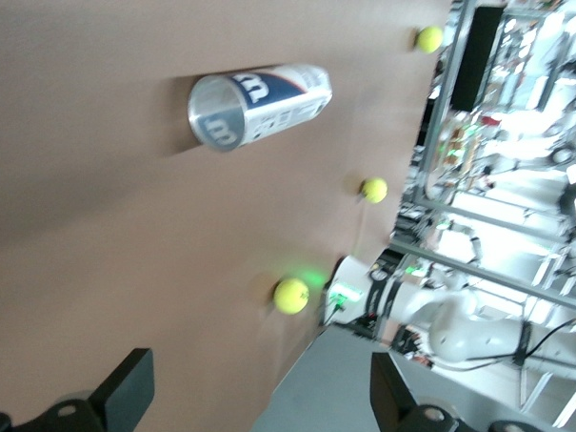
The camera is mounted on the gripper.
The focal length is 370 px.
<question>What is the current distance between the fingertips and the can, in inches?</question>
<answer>That's about 11.1 in.</answer>
